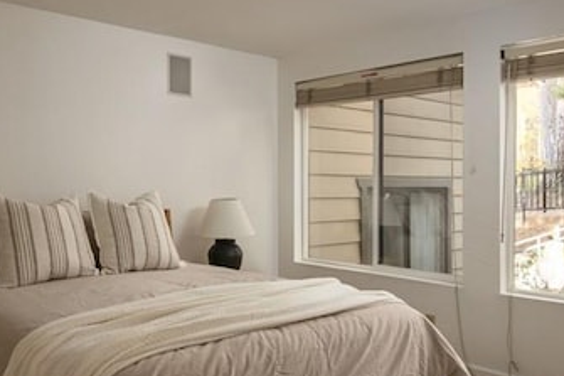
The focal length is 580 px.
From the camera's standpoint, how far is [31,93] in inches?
139

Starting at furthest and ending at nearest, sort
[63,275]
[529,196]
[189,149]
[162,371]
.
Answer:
[189,149] > [529,196] > [63,275] > [162,371]

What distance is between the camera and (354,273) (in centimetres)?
445

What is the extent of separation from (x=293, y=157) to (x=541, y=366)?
240cm

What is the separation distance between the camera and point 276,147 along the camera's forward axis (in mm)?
5044

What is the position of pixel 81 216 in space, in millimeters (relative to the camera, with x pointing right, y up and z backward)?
(-1193, -170, -3392)

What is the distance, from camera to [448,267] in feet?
13.4

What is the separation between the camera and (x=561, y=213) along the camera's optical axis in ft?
11.7

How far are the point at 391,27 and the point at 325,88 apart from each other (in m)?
0.78

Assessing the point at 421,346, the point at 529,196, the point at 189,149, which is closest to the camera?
the point at 421,346

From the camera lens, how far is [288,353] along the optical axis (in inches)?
78.0

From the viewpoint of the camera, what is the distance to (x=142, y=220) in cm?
351

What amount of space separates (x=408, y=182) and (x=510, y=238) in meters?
0.89

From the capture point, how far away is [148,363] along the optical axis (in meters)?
1.69

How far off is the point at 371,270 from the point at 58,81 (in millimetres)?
2597

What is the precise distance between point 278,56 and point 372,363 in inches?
129

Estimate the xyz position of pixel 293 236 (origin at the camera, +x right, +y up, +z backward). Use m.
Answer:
(0.09, -0.41, -4.92)

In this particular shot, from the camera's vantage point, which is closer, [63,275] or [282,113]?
[63,275]

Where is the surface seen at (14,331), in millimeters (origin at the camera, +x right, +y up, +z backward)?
(-995, -531, -2103)

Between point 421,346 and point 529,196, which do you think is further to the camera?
point 529,196

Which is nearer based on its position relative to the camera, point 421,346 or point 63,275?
point 421,346

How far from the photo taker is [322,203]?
491cm

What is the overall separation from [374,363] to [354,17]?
241 centimetres
